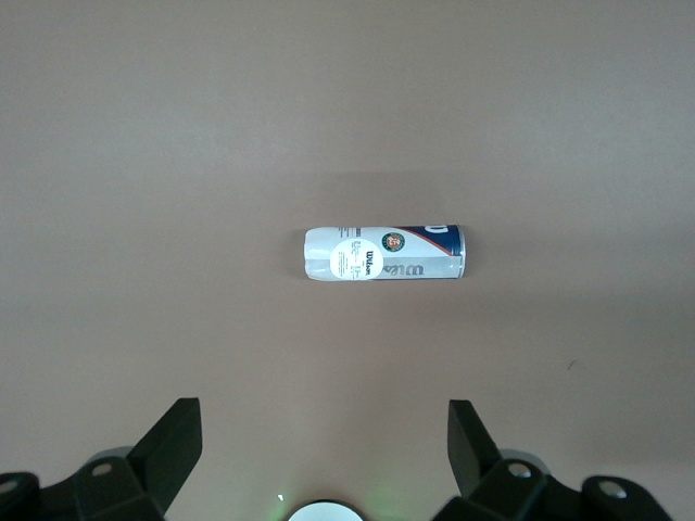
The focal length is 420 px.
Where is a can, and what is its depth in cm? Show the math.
Pixel: (377, 252)
Edges: (304, 254), (465, 251)
Apparent span = √((465 - 304)² + (254 - 251)²) = 161 px
Real span ≈ 21.5 cm
Distance from the camera = focal length × real span / apparent span = 420 × 21.5 / 161 = 56.1 cm
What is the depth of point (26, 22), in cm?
56.7
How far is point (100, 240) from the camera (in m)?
0.626
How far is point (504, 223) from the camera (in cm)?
61.7
